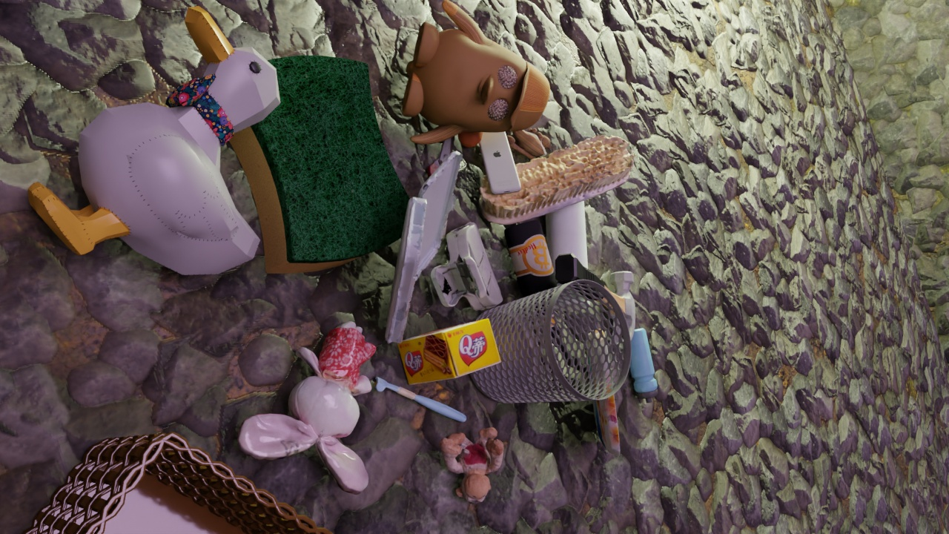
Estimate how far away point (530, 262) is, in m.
1.029
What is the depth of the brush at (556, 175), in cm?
106.8
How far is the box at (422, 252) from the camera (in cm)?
84.4
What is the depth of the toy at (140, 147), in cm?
68.4
